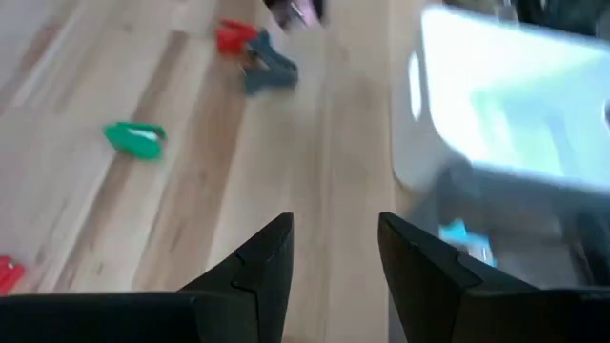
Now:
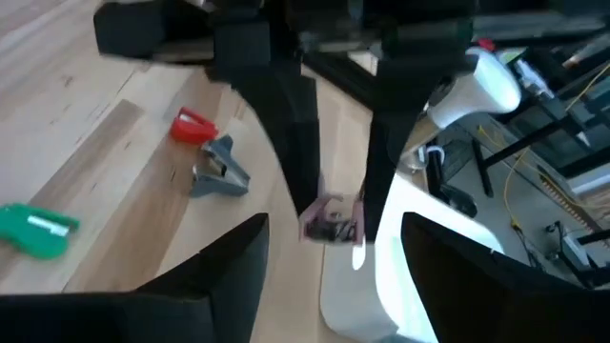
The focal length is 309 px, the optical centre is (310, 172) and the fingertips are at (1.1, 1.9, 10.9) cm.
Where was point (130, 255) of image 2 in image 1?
[209, 150]
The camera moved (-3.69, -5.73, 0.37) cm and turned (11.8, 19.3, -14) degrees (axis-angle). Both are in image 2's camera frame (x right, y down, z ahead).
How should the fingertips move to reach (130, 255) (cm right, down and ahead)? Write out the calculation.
Same point in image 1: (209, 150)
Lens distortion: small
Without the rotation = (209, 150) rotated by (-11.8, -19.3, 14) degrees = (77, 173)
Disparity in y = 173 - 255 = -82 px
Pixels from centre = 173 - 172 = 1 px
Depth = (focal length * move down - pixels from centre * move ahead) / disparity = (309 * (-5.73) - 1 * 0.37) / (-82) = (-1770.57 - 0.37) / (-82) = -1770.94 / (-82) = 21.6 cm
Right of the camera ≈ -12.8 cm
Down from the camera ≈ 5.9 cm
Offset = (right, down, depth) - fingertips = (-12.8, 5.9, 21.6) - (1.1, 1.9, 10.9) = (-13.9, 4.0, 10.7) cm
Is that point where the fingertips would close? no
